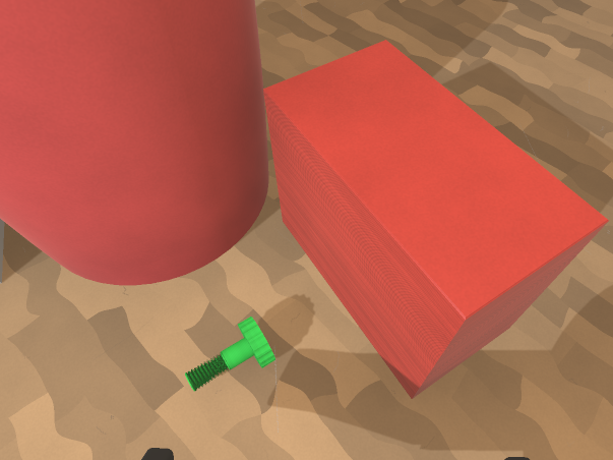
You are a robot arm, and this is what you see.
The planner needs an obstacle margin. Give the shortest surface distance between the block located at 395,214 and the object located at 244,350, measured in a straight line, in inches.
1.4
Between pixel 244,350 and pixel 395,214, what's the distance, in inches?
3.3
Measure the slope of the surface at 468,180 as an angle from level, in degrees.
0
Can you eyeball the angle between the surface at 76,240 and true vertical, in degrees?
3
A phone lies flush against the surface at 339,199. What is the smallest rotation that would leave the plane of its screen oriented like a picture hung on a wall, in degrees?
0
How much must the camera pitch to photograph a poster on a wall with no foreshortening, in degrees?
56
